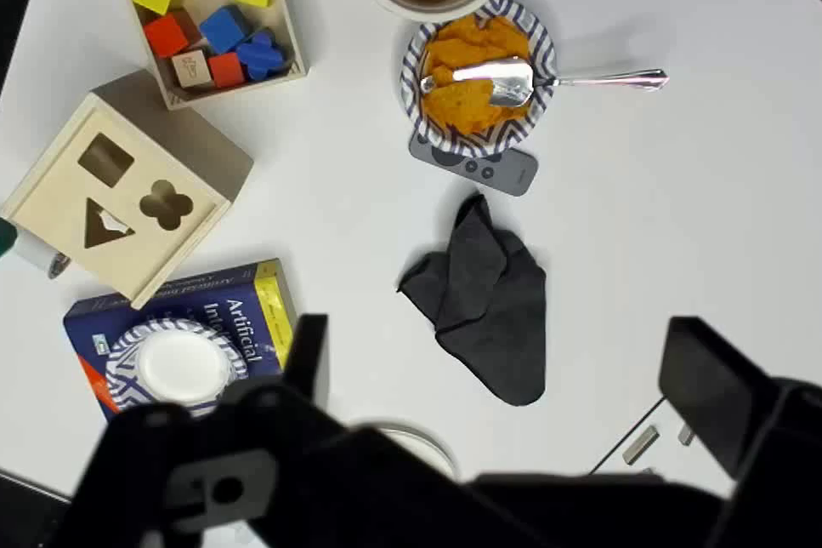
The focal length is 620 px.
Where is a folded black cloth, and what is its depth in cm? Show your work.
Position in the image: (493, 314)
Endpoints: (443, 349), (540, 266)
Size in the image = sqrt((540 - 443)^2 + (349 - 266)^2) = 128 px
Actual size: about 14.6 cm
Distance = focal length * actual size / size in the image = 620 * 14.6 / 128 = 70.7 cm
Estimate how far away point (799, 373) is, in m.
0.81
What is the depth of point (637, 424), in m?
0.83
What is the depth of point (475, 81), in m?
0.61
